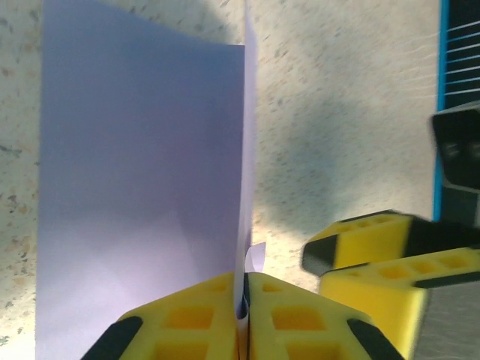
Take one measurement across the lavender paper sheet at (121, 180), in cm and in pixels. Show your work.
Actual span: about 10.1 cm
Edge pixels: (40, 179), (240, 183)
Span in the image = sqrt((240 - 40)^2 + (183 - 179)^2) = 200 px
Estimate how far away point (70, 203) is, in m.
0.114
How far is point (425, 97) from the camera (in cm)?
42.2
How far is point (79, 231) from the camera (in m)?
0.116
